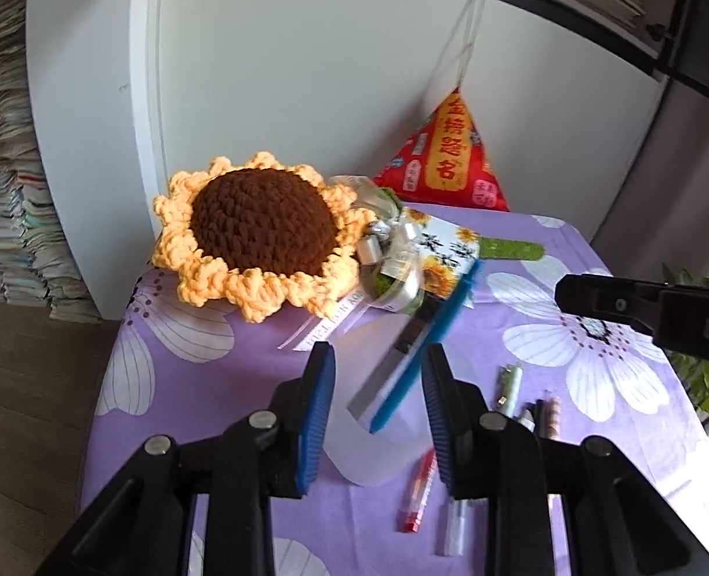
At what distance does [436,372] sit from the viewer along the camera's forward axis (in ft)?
0.33

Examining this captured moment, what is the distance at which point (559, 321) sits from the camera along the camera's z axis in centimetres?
33.8

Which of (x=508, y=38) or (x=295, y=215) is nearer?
(x=295, y=215)

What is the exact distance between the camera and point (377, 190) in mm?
324

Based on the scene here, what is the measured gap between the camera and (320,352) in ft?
0.38

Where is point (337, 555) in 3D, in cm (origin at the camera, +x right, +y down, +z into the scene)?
(-1.4, 16.3, 17.2)

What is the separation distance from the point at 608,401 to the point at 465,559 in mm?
209

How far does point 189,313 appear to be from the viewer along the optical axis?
0.938 feet

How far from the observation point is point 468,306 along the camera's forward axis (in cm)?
33.5

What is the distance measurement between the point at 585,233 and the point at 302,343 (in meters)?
0.90

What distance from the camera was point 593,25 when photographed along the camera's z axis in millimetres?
437

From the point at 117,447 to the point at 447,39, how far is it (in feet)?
2.17

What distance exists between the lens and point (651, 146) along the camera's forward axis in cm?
62.6

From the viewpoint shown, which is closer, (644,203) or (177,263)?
(177,263)

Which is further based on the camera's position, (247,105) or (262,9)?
(247,105)

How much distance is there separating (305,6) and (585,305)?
0.54m

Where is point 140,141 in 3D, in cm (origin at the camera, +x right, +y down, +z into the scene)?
(-36.2, -23.4, 47.7)

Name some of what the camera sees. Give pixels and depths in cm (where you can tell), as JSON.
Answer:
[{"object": "purple flowered cloth", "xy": [602, 349], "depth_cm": 31.6}, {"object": "translucent white pen cup", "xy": [367, 456]}, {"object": "blue pen", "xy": [425, 347]}, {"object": "red triangular bag", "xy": [448, 158], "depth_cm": 48.8}, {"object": "clear white pen", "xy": [454, 526]}, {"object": "grey ruler", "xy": [390, 372]}]
